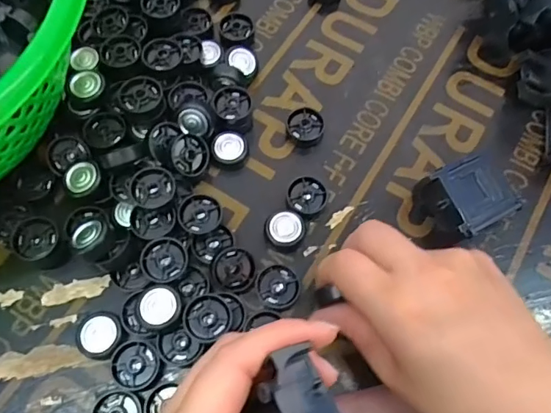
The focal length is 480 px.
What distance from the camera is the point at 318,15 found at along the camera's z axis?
1.153 feet

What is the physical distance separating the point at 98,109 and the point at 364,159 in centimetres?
16.7

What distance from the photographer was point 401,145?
1.013ft

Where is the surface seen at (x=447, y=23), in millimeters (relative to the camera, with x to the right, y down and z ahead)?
(125, -133, 350)

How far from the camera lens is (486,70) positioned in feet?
1.096

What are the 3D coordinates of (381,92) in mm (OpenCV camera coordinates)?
(72, -77, 325)

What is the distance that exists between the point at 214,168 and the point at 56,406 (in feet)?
0.511

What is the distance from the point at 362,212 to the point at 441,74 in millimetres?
121

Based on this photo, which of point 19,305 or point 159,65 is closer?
point 19,305

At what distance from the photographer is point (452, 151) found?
30.7 cm

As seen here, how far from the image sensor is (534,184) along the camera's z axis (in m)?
0.299

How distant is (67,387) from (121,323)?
41 mm

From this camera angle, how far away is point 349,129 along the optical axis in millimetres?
313

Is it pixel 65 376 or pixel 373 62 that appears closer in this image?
pixel 65 376

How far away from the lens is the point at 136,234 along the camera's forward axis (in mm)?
261

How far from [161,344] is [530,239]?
0.725 ft

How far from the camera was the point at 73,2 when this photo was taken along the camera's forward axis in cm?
22.7

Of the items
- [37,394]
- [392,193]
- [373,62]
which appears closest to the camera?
[37,394]

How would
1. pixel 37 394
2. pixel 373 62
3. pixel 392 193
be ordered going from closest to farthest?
1. pixel 37 394
2. pixel 392 193
3. pixel 373 62

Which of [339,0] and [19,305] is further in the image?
[339,0]

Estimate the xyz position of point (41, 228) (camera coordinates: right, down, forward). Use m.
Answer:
(-0.127, 0.012, 0.261)

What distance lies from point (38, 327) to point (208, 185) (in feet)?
0.399

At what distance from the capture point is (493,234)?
0.285 metres
